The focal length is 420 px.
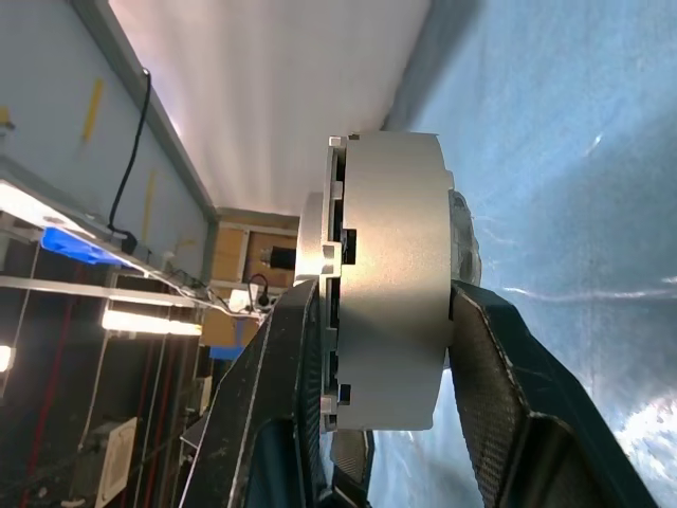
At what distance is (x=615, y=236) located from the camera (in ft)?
0.524

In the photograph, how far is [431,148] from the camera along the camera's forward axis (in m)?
0.106

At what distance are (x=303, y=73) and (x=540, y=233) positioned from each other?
57.0cm

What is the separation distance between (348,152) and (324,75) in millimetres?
638

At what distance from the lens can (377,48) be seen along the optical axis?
0.608 meters

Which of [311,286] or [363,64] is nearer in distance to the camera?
[311,286]

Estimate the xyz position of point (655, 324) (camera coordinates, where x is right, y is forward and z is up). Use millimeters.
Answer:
(107, 136, -23)

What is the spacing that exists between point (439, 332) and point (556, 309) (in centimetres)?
12.7

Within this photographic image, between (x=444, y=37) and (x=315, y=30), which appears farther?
(x=315, y=30)

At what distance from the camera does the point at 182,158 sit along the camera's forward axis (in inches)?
36.95

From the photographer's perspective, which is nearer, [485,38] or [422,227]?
[422,227]

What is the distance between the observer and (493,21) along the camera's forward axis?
32.1 centimetres

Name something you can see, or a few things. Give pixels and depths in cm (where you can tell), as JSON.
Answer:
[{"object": "lid", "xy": [315, 234]}, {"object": "housing", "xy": [394, 234], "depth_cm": 9.2}]

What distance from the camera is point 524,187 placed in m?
0.236

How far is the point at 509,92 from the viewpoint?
278mm

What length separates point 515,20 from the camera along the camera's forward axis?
0.282m

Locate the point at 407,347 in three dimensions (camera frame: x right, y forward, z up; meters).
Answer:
(0.016, 0.091, -0.020)

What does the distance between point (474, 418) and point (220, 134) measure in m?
0.916
